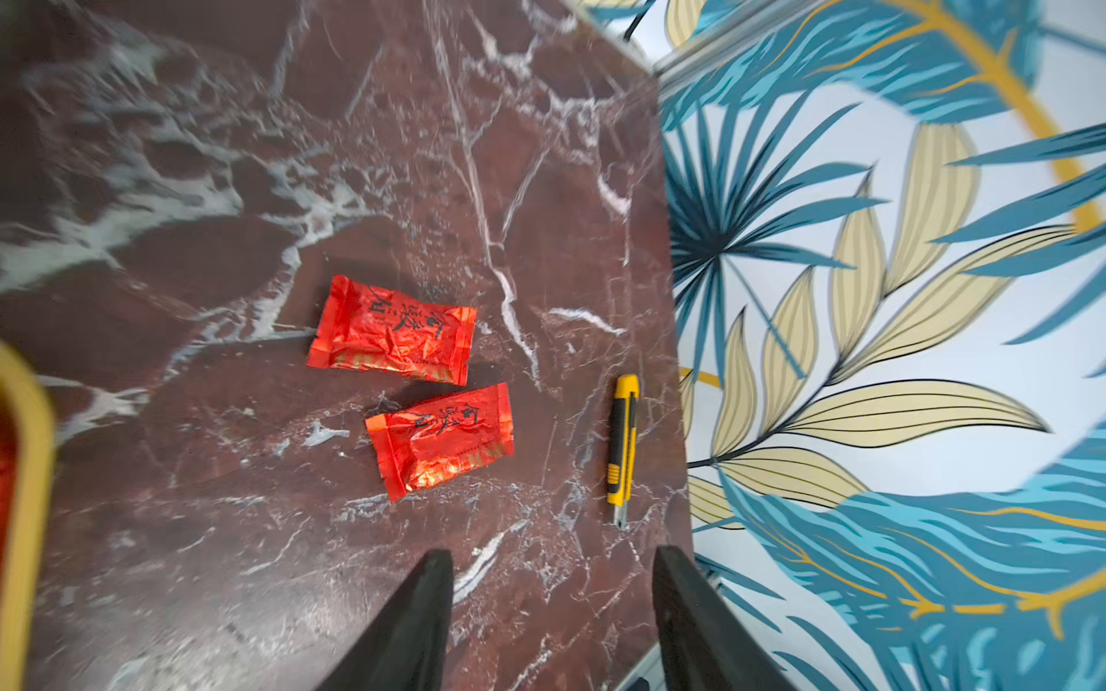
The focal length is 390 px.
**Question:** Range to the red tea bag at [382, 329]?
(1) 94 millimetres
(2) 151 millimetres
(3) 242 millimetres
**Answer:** (3)

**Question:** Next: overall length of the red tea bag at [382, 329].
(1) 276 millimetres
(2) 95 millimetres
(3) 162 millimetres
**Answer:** (2)

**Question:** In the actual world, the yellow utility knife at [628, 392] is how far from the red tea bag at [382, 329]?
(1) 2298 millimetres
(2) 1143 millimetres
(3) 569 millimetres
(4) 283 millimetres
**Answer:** (4)

